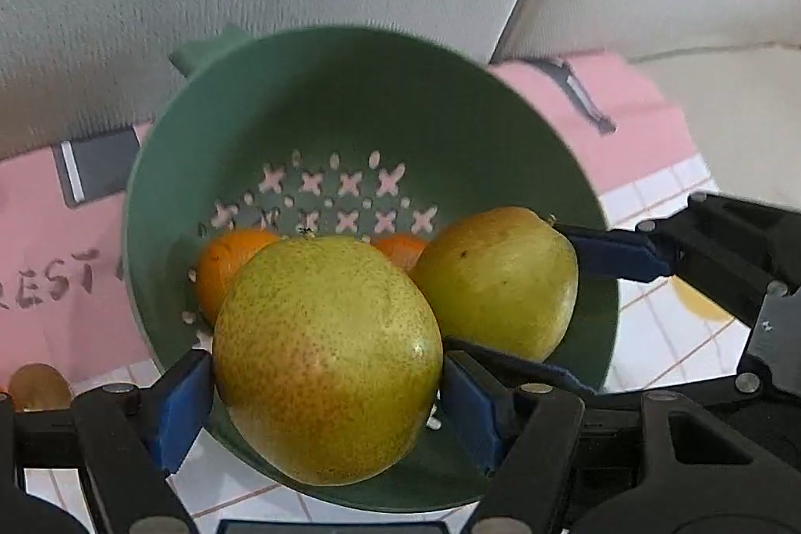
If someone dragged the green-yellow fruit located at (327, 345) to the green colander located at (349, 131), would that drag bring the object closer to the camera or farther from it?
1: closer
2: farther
2

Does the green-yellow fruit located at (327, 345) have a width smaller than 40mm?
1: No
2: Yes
1

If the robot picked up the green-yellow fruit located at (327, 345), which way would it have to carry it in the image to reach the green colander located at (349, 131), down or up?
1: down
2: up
2

